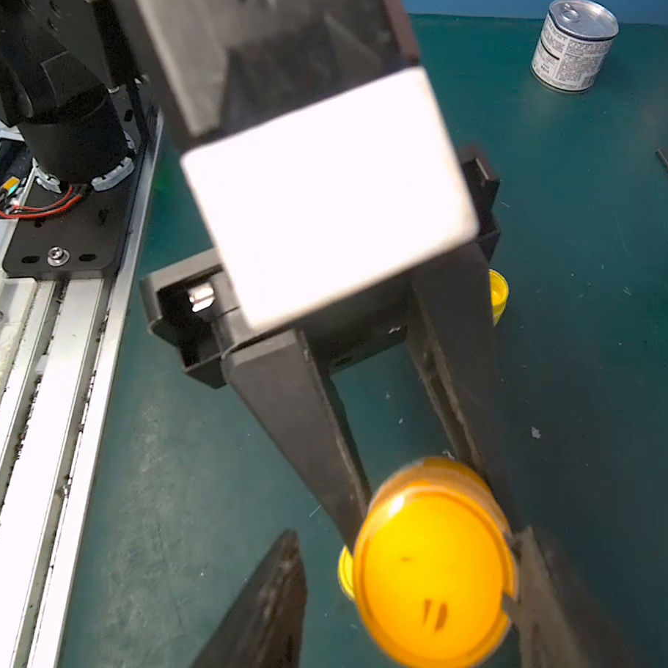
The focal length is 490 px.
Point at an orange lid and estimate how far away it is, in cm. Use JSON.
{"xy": [432, 594], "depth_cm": 10.0}
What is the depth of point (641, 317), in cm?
39.3
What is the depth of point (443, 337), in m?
0.137
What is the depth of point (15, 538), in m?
0.257
